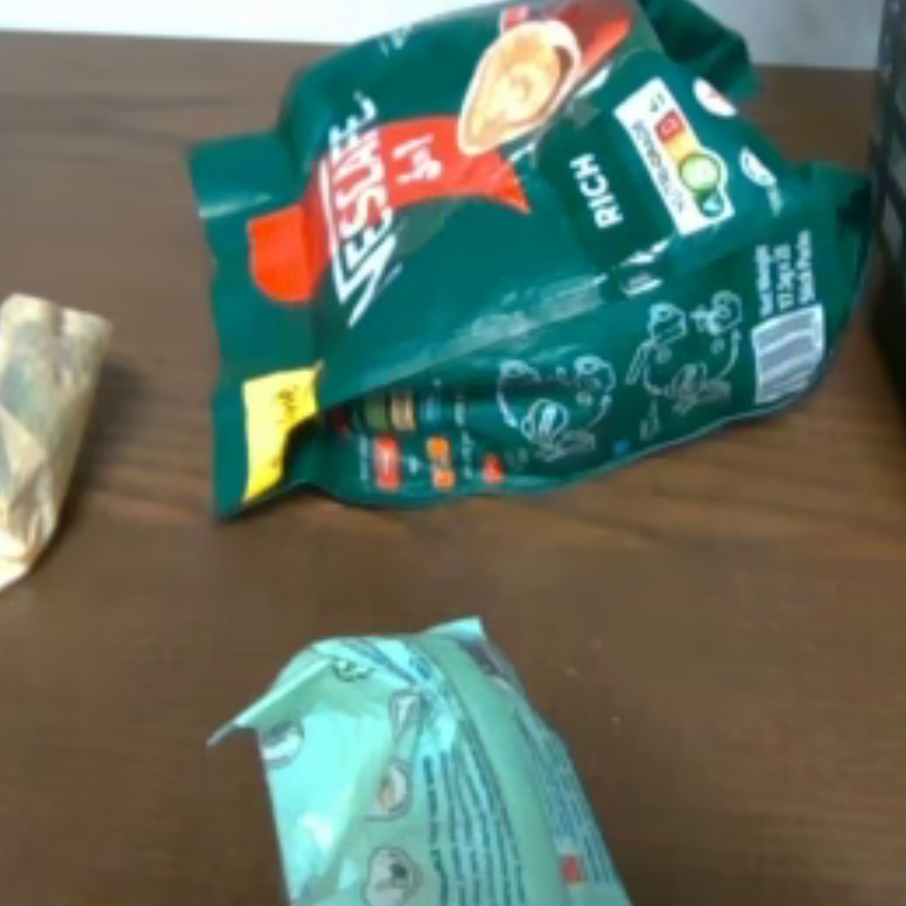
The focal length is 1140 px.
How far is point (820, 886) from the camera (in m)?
0.248
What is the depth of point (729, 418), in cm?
35.7
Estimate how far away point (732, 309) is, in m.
0.322
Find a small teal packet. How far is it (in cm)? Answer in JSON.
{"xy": [449, 872], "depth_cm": 20.1}
